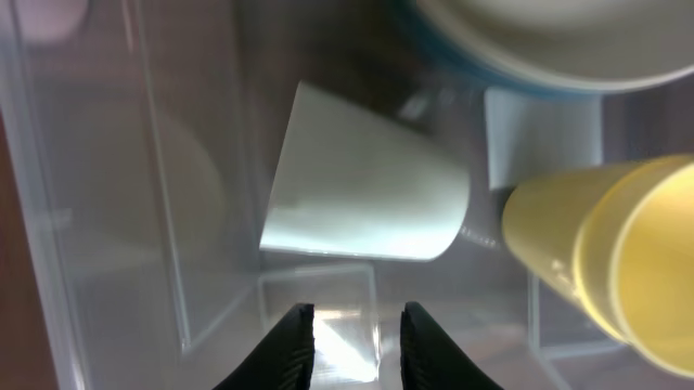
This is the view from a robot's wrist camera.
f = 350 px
### Is the separation between the spot at pixel (534, 145) and the camera under 11 cm? Yes or no?
No.

### Is the spot at pixel (181, 80) out past 50 cm from the camera? Yes or no?
No.

### Does the spot at pixel (442, 132) lie beyond 31 cm of the camera? Yes or no?
No.

### the depth at the spot at pixel (332, 297)?
21.9 cm.

### Quick check: how far is the spot at pixel (442, 132) from the spot at pixel (534, 145)?
5.7 cm.

### Could you tell me how far apart the spot at pixel (149, 18) and the spot at pixel (181, 80) really are?
3.6 cm.

